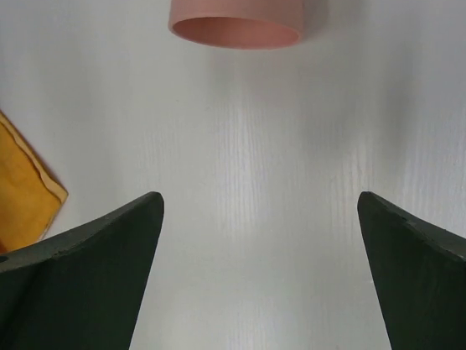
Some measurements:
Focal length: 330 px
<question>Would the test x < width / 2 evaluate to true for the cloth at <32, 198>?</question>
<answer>yes</answer>
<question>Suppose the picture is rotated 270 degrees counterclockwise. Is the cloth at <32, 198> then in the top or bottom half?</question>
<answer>top</answer>
